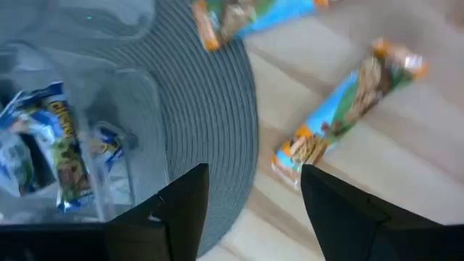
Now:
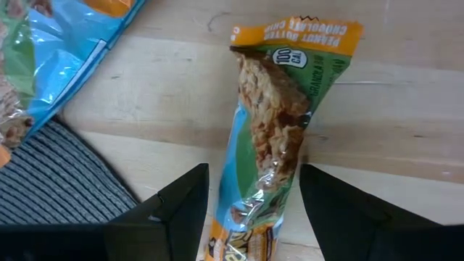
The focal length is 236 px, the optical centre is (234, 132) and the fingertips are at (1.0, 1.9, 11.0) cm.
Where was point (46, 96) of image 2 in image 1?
[257, 25]
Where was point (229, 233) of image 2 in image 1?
[314, 133]
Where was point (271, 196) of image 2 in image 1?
[346, 124]
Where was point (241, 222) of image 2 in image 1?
[324, 131]
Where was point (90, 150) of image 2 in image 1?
[247, 66]
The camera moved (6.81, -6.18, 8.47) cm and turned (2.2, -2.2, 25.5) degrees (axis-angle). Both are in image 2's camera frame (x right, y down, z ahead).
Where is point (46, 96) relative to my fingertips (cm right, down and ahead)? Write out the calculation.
Same point in image 1: (257, 25)
Lens distortion: small
Corrected for the turn = (257, 25) rotated by (-2.2, 2.2, -25.5) degrees = (220, 34)
Parallax in x = 220 − 46 = 174 px
Pixels from centre = 220 − 234 = -14 px
Depth = (focal length × move right − pixels from centre × move ahead) / parallax = (236 × 6.81 − (-14) × 8.47) / 174 = (1607.16 − (-118.58)) / 174 = 1725.74 / 174 = 9.9 cm
Right of the camera ≈ -8.1 cm
Down from the camera ≈ -1.6 cm
Offset = (right, down, depth) − fingertips = (-8.1, -1.6, 9.9) − (1.0, 1.9, 11.0) = (-9.1, -3.5, -1.1) cm
Is that point where the fingertips would close? no
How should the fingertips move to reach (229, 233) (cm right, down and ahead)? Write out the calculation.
Same point in image 1: (314, 133)
Lens distortion: small
Corrected for the turn = (314, 133) rotated by (-2.2, 2.2, -25.5) degrees = (318, 105)
Parallax in y = 105 − 233 = -128 px
Pixels from centre = 105 − 132 = -27 px
Depth = (focal length × move down − pixels from centre × move ahead) / parallax = (236 × (-6.18) − (-27) × 8.47) / (-128) = (-1458.48 − (-228.69)) / (-128) = -1229.79 / (-128) = 9.6 cm
Right of the camera = (x − centre x) × depth / focal length = (229 − 234) × 9.6 / 236 = -0.2 cm
Down from the camera = (y − centre y) × depth / focal length = (233 − 132) × 9.6 / 236 = 4.1 cm
Offset = (right, down, depth) − fingertips = (-0.2, 4.1, 9.6) − (1.0, 1.9, 11.0) = (-1.2, 2.2, -1.4) cm
Is that point where the fingertips would close? maybe
